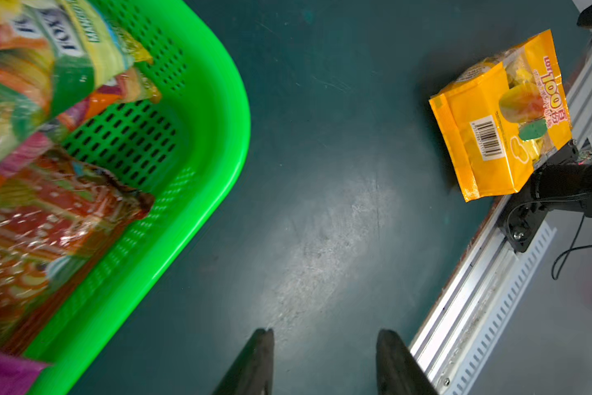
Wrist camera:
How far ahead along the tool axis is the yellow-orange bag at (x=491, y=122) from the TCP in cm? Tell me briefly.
Still 23.0 centimetres.
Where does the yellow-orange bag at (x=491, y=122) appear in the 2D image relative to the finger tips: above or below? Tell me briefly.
The yellow-orange bag at (x=491, y=122) appears above the finger tips in the 2D image.
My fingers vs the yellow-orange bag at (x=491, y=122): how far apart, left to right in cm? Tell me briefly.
Around 17.5 centimetres right.
